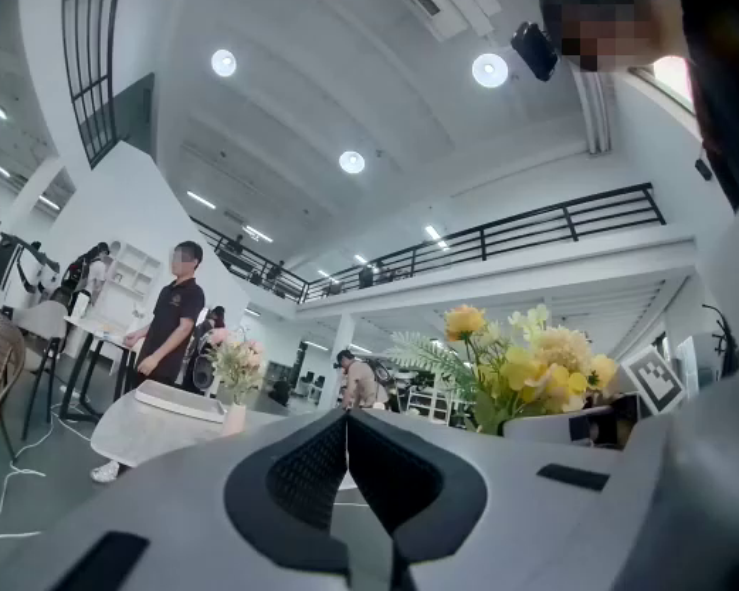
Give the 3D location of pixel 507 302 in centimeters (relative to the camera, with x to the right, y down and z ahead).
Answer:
(179.4, 7.7, 259.0)

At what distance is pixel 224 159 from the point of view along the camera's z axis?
4117 mm

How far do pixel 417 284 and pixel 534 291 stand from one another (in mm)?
1608

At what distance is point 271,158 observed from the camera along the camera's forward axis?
166.68 inches

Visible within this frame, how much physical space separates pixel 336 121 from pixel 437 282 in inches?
144.06

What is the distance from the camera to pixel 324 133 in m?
3.792

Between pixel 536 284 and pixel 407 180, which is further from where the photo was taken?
pixel 407 180

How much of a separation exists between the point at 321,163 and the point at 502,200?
12.827 feet

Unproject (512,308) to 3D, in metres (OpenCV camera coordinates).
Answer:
(1.941, 0.154, 2.665)

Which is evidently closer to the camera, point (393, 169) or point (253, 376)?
point (253, 376)

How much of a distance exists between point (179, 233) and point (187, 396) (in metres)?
3.589

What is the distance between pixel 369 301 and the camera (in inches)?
157.58

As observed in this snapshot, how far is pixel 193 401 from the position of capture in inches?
23.00

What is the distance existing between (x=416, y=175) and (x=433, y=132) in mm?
959

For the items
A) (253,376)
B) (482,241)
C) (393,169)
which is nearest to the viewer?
(253,376)

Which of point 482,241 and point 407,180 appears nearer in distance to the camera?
point 482,241

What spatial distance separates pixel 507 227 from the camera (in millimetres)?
3013

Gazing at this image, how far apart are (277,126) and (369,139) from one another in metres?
1.971

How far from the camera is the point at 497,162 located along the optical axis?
143.21 inches

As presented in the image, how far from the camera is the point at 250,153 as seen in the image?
4.064m

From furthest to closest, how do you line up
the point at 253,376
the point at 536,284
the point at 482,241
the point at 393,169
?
1. the point at 393,169
2. the point at 482,241
3. the point at 536,284
4. the point at 253,376

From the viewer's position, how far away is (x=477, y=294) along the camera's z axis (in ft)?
8.693

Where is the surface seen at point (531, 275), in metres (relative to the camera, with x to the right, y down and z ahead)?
(1.925, -0.250, 2.277)
